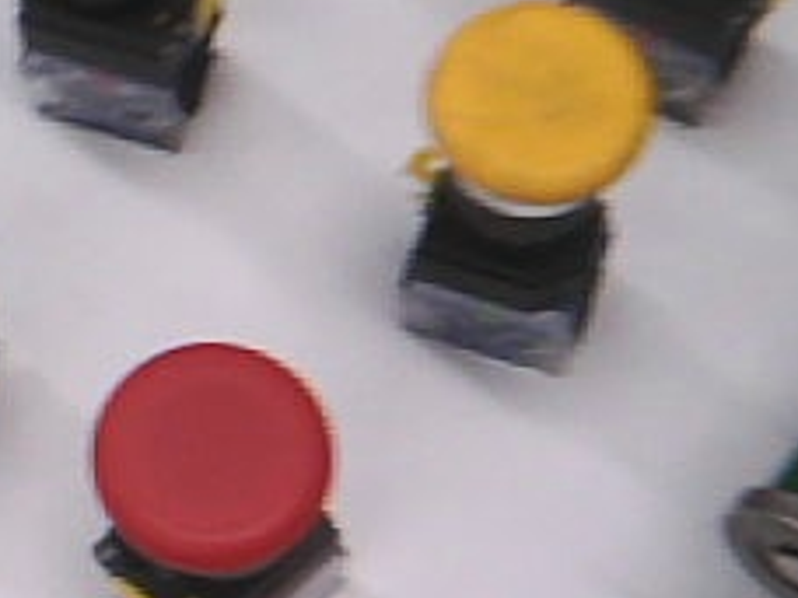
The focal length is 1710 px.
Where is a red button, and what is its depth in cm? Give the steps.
Location: (211, 452)
Opposite edges: (96, 459), (330, 459)
Span in the image = 330 - 96 = 234 px
True span ≈ 3.6 cm
Distance from the camera = focal length × true span / span in the image = 1710 × 3.6 / 234 = 26.3 cm
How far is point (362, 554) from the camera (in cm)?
33.5
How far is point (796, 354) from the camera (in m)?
0.347
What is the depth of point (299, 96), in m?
0.372
